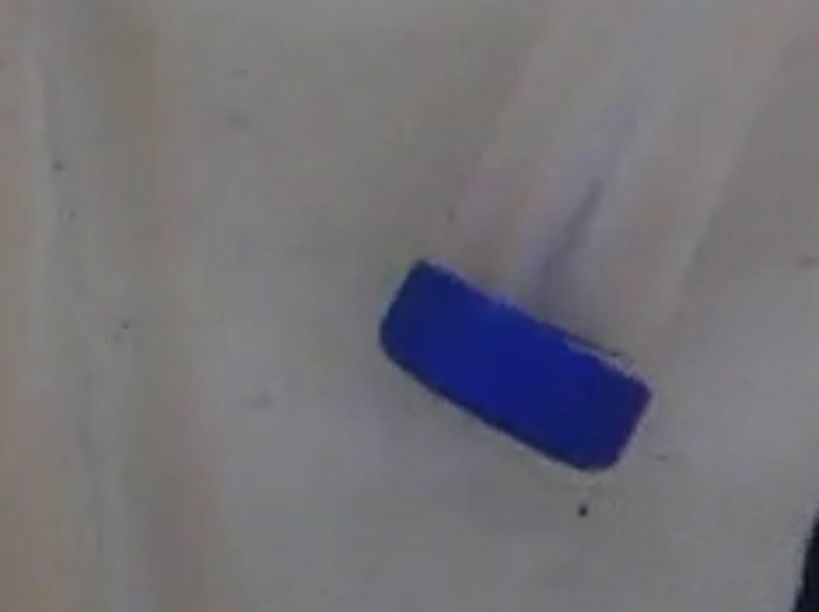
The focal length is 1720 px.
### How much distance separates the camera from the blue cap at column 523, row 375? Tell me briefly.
In camera coordinates, the blue cap at column 523, row 375 has a depth of 20.1 cm.

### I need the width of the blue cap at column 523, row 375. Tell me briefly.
Measured across, the blue cap at column 523, row 375 comes to 1.3 cm.

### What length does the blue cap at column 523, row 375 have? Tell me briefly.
The length of the blue cap at column 523, row 375 is about 3.3 cm.

